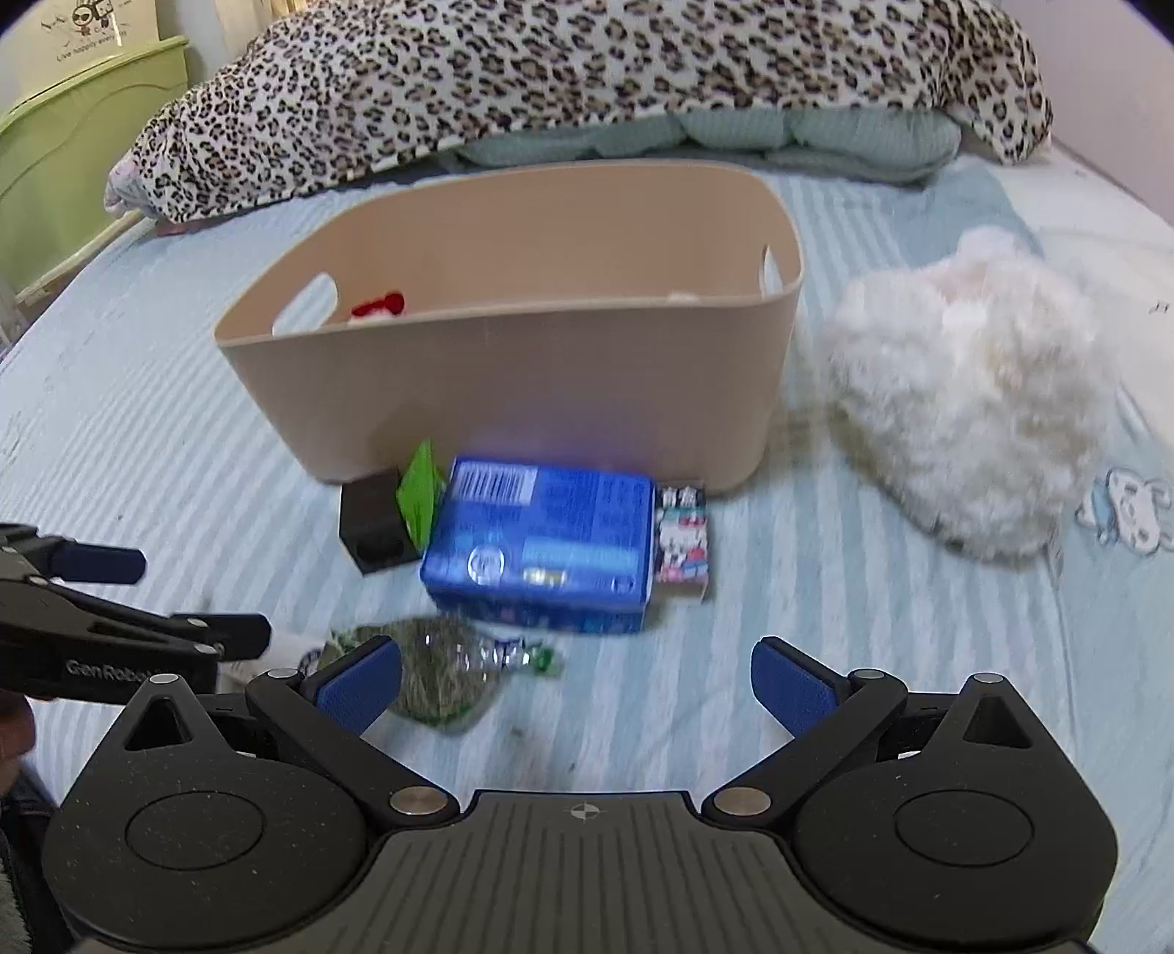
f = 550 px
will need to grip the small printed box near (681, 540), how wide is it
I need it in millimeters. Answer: ~23 mm
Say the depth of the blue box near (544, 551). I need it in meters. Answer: ~0.23 m
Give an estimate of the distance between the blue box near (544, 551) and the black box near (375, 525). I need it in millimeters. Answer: ~86 mm
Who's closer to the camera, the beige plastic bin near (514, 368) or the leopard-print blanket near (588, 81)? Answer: the beige plastic bin
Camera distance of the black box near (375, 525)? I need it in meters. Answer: ~0.25 m
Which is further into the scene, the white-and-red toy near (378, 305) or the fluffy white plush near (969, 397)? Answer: the white-and-red toy
